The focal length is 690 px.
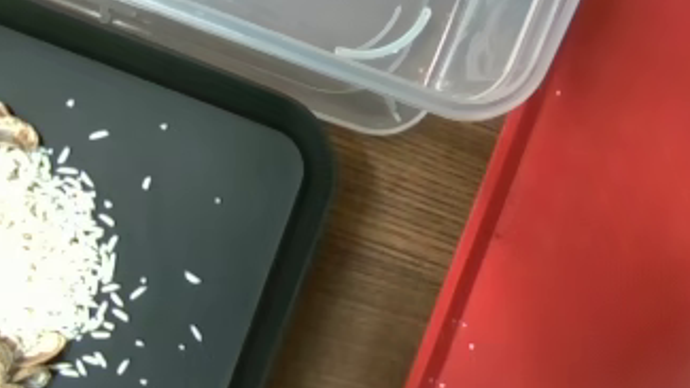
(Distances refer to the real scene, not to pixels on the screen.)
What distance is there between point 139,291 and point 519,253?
0.142m

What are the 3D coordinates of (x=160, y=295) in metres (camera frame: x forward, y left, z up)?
(0.260, 0.065, -0.037)

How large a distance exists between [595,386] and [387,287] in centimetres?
9.7

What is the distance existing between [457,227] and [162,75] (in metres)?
0.120

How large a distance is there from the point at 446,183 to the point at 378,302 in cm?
5.3

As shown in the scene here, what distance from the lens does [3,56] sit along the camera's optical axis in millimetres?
254

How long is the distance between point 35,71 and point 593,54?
0.202m

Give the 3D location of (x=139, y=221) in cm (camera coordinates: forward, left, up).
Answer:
(25.9, 7.2, -1.0)

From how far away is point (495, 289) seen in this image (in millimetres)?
266

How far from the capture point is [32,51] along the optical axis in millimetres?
254

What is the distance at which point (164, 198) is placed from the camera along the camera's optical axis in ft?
0.848

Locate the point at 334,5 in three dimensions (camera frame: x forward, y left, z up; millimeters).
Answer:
(257, 3, 68)

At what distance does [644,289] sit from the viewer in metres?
0.270

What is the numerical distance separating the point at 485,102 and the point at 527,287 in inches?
4.99

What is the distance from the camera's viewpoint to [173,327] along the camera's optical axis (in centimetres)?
26.1

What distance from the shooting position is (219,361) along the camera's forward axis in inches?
10.35

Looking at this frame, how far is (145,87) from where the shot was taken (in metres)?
0.256

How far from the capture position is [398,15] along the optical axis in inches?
10.14
